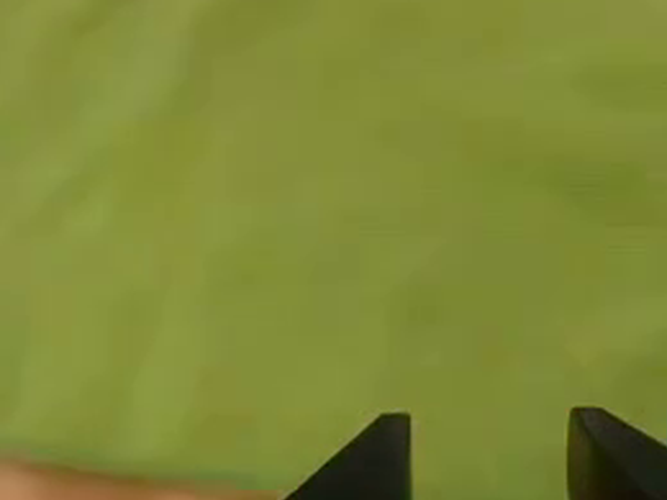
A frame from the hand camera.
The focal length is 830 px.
### Is the point at column 604, row 301 nearer to the camera than the point at column 273, row 275, or the other way round?
A: the point at column 604, row 301
B: the point at column 273, row 275
A

### Which would the camera see as farther away: the point at column 634, row 203 or the point at column 311, row 62?
A: the point at column 634, row 203
B: the point at column 311, row 62
B

### The point at column 85, row 373 — depth?
A: 804 mm
B: 243 mm
C: 442 mm
B

### Give me the depth of the point at column 50, row 193.
A: 282 mm
B: 511 mm
A

